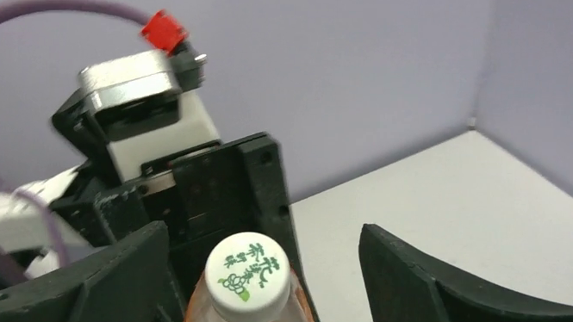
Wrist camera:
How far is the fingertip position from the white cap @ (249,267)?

~2.3 cm

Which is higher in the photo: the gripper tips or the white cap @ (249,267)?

the gripper tips

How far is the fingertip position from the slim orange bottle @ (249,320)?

~3.6 cm

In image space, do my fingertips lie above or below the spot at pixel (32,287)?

above

